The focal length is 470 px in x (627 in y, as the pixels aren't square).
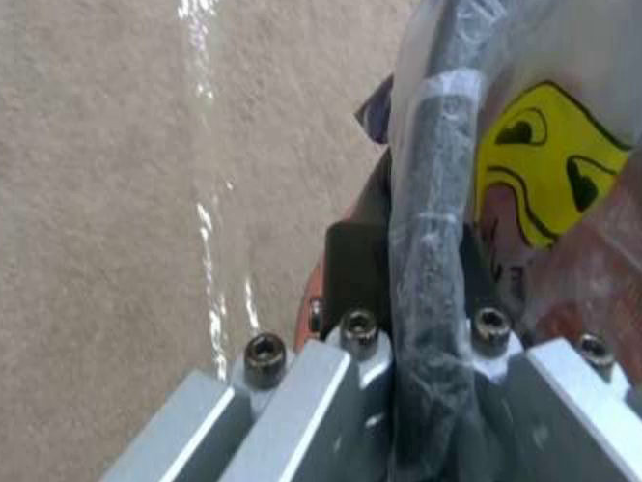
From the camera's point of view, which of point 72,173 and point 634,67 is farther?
point 72,173

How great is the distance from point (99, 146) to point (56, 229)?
72 mm

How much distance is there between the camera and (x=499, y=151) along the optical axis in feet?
0.608

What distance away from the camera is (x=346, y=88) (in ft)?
1.788

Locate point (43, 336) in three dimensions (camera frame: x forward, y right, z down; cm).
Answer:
(41.4, -23.3, 6.0)

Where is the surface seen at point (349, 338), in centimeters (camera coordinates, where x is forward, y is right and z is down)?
(9.4, 0.6, 1.4)

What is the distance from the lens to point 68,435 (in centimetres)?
39.8

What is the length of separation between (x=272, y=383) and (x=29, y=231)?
424mm

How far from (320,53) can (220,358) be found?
0.936 ft

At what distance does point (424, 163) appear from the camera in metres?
0.092

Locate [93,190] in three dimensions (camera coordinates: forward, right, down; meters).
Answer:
(0.454, -0.214, -0.036)

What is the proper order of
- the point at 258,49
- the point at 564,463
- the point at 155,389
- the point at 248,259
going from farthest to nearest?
the point at 258,49 → the point at 248,259 → the point at 155,389 → the point at 564,463

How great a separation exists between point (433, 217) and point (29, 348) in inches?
16.52

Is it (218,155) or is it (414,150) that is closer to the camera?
(414,150)

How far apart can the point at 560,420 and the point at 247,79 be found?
1.606 ft

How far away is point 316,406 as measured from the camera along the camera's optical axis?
7.8cm

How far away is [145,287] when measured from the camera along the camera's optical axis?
439 mm

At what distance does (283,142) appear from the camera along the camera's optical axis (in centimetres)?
51.0

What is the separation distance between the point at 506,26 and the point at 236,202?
0.401m

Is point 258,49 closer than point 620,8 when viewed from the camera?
No

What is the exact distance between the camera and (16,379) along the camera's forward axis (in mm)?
402

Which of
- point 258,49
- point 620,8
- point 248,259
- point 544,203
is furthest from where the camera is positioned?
point 258,49

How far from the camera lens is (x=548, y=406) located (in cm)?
7.6
